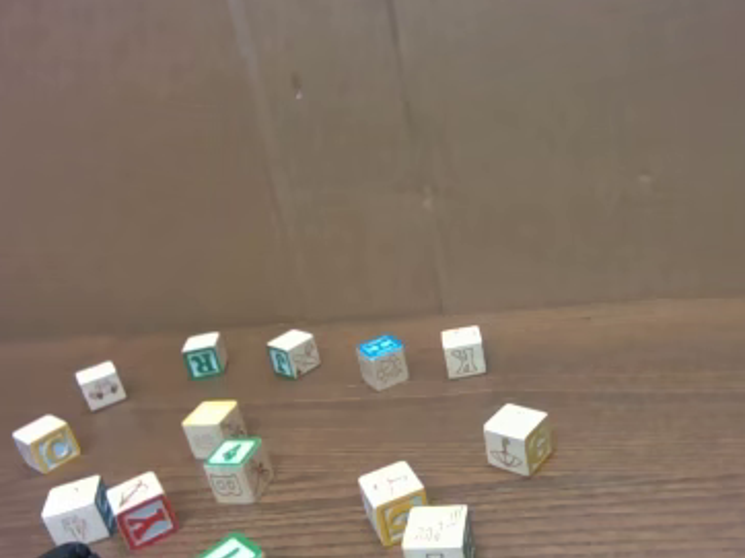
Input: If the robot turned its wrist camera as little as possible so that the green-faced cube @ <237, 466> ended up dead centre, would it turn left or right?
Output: left
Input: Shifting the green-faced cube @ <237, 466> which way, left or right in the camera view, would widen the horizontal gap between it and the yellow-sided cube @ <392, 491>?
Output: left
